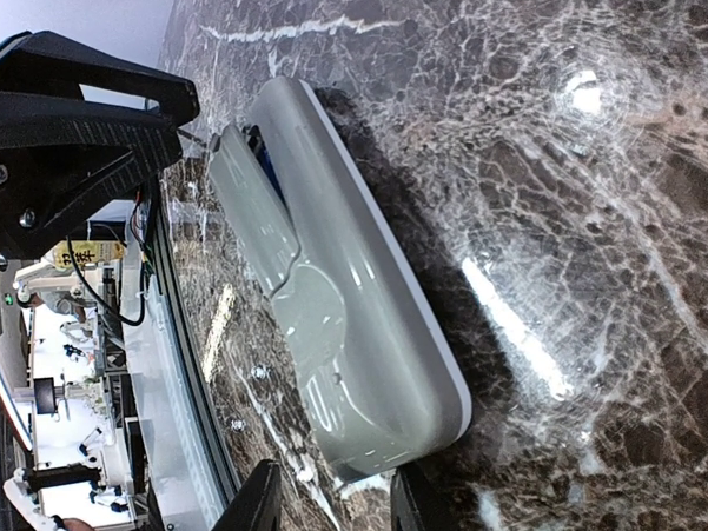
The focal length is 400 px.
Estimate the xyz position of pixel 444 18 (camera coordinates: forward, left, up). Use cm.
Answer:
(8.9, -2.4, 6.4)

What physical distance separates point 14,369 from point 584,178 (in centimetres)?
387.6

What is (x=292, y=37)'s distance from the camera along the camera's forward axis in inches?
6.08

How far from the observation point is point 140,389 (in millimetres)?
574

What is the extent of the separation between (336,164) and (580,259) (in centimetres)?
6.4

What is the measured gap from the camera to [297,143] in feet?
0.355

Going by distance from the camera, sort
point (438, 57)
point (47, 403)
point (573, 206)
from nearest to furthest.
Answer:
point (573, 206)
point (438, 57)
point (47, 403)

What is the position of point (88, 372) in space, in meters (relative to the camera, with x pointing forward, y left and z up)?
(2.754, 2.183, -0.882)

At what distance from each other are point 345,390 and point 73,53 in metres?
0.146

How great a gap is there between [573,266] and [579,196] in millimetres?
13

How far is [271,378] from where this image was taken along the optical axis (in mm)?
170

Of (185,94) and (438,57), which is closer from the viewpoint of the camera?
(438,57)

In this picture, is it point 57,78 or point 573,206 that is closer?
point 573,206

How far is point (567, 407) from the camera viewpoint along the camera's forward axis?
6.7 cm

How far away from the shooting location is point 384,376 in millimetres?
80

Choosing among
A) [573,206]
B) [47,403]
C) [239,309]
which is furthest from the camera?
[47,403]

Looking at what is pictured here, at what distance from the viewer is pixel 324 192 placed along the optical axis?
0.322ft

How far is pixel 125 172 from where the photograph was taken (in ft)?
0.370

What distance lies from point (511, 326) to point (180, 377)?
31.5 cm

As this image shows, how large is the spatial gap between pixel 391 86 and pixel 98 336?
3554mm

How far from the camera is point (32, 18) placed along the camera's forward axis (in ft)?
1.273

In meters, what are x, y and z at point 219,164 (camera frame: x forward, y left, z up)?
(0.132, 0.046, 0.035)

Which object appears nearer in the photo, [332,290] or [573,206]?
[573,206]
